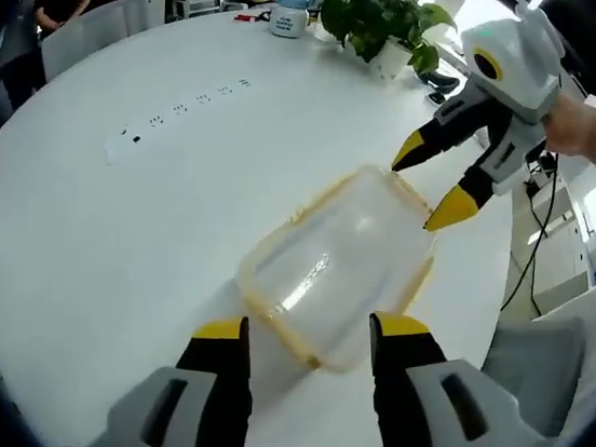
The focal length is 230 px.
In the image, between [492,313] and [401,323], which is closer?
[401,323]

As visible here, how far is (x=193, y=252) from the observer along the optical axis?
207mm

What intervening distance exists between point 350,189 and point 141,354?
0.989ft

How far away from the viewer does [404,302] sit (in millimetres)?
230

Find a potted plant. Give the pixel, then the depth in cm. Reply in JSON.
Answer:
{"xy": [376, 19], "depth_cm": 32.6}

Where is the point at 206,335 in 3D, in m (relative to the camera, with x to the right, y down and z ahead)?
(-0.040, 0.049, 0.086)

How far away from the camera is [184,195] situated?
0.229m

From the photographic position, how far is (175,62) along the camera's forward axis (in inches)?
13.58

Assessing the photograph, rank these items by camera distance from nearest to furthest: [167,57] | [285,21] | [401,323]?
[401,323], [167,57], [285,21]

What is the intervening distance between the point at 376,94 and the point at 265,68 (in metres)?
0.247

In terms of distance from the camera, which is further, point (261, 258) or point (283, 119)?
point (283, 119)

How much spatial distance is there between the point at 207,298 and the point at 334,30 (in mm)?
641

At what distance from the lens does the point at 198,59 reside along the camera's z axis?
14.12 inches

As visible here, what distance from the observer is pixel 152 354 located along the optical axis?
0.153 m

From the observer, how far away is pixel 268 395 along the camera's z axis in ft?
0.534

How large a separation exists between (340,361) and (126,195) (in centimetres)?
29.1

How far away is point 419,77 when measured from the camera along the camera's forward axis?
0.573 metres

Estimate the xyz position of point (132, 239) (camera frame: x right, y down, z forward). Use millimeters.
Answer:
(-174, 19, 194)

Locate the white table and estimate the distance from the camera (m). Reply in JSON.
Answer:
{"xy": [122, 224], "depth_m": 0.197}
